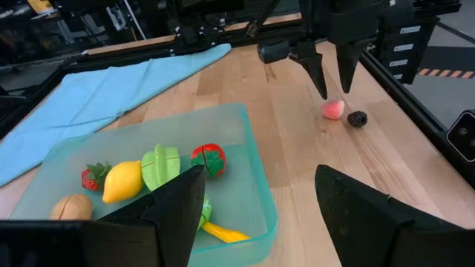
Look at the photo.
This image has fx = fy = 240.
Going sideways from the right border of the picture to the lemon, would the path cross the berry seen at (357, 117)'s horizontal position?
Yes
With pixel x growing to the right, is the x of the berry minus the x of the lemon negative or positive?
Positive
